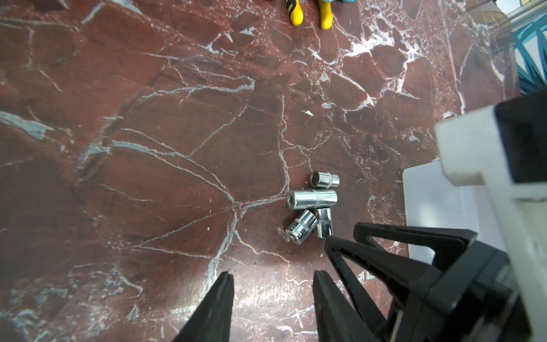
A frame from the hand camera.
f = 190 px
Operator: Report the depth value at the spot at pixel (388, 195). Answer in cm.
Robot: 24.0 cm
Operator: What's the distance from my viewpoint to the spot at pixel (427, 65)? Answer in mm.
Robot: 315 mm
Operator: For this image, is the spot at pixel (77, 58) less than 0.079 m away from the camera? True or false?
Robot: false
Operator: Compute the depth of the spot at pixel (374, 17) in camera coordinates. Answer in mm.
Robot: 271 mm
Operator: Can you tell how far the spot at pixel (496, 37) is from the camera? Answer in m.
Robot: 0.460 m
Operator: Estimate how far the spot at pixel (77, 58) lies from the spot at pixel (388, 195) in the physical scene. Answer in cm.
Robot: 31.6 cm
